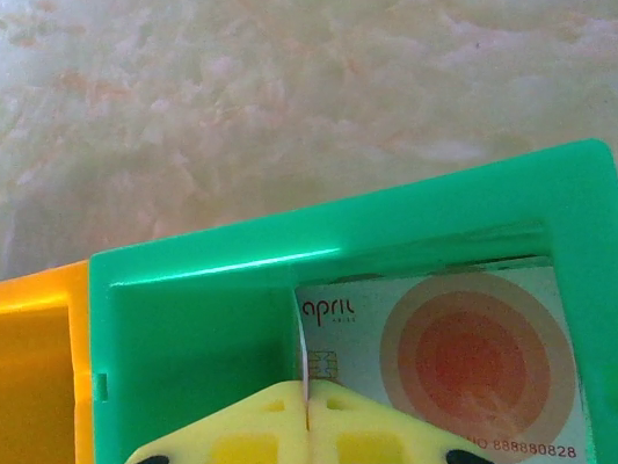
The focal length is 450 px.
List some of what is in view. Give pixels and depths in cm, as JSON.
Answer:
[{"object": "held card", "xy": [470, 365], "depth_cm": 13.0}]

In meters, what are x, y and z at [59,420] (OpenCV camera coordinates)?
(-0.120, 0.091, 0.213)

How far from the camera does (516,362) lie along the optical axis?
125 millimetres

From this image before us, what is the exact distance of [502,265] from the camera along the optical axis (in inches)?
5.09

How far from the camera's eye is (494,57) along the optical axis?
0.149 m

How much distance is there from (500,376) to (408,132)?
0.085 m

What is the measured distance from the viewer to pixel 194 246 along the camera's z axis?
0.103 meters

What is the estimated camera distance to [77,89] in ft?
0.888

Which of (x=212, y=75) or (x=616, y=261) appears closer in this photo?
(x=616, y=261)

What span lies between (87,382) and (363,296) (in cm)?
8.5

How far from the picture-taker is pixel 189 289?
133 millimetres

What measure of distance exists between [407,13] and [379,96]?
0.032m

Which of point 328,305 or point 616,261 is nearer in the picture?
point 616,261

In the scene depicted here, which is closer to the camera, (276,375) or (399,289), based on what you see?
(399,289)

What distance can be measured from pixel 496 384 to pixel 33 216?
0.934ft

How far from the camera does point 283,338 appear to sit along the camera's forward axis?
0.170 meters

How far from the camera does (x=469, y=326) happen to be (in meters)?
0.131

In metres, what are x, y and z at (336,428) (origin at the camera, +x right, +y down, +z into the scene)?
(0.004, 0.031, 0.072)
